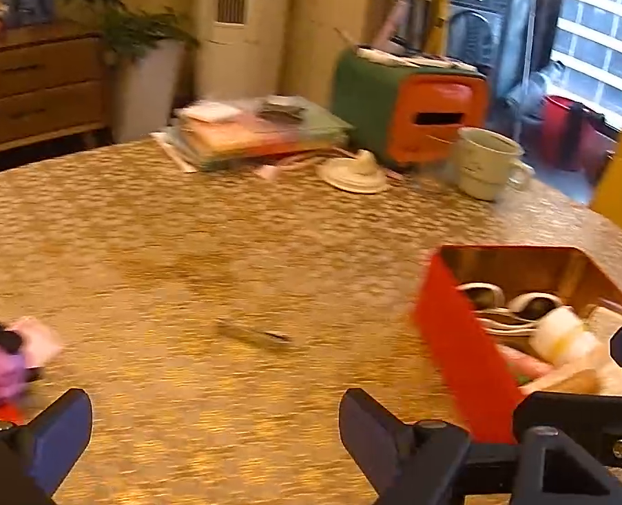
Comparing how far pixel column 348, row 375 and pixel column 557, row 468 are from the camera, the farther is pixel column 348, row 375.
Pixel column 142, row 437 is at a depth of thirty centimetres.
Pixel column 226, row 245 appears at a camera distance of forty-nine centimetres.
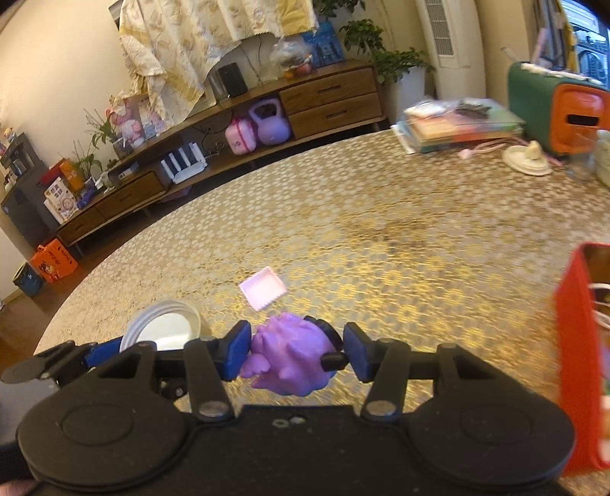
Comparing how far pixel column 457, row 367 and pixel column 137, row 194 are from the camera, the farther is pixel column 137, row 194.
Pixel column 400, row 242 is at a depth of thirty-one centimetres.
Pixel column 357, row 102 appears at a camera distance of one hundred thirty-one centimetres.
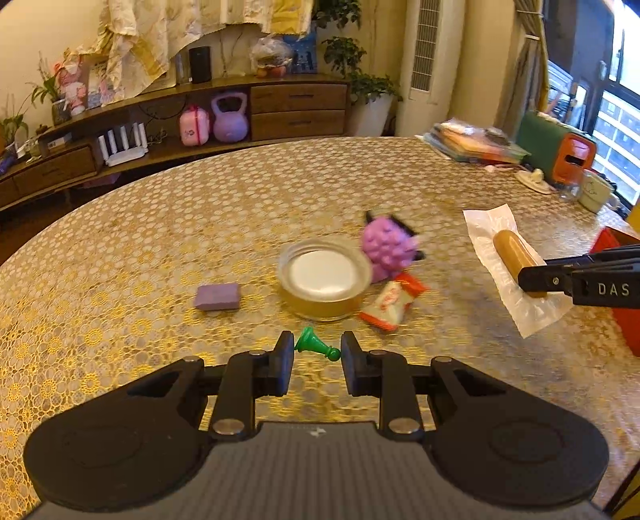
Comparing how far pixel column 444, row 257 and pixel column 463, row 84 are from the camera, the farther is pixel column 463, row 84.
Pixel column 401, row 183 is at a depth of forty-two centimetres.
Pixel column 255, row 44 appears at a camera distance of one hundred nineteen centimetres.
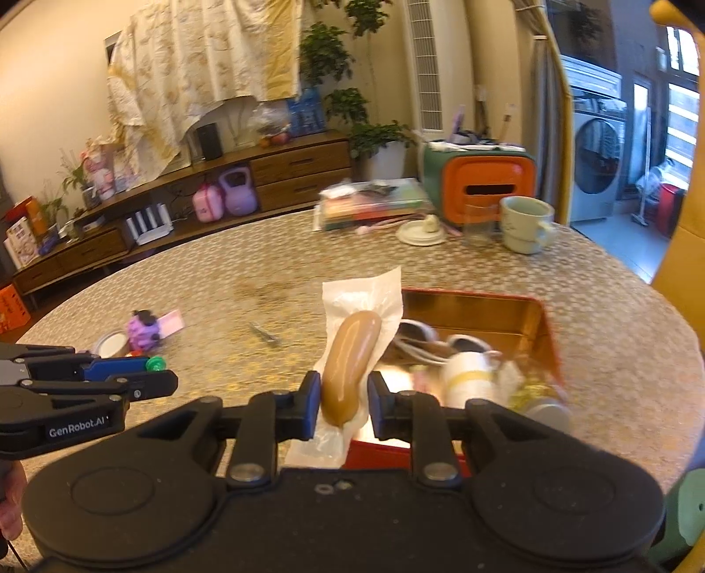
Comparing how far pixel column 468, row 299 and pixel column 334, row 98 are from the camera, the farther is pixel column 334, row 98.
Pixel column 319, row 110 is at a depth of one hundred sixty-seven centimetres.
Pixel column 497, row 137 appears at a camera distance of one hundred forty-five centimetres.
